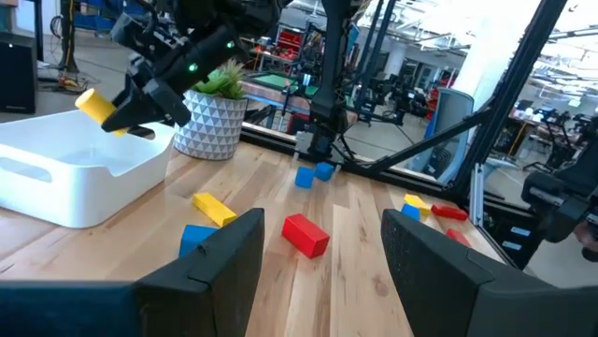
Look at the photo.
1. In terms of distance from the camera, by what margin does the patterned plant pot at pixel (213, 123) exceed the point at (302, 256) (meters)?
Just about 0.173 metres.
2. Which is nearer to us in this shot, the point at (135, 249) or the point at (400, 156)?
The point at (135, 249) is closer.
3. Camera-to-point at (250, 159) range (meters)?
Depth: 0.673 metres.
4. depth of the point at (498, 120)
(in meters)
The camera is 0.683 metres from the point at (498, 120).
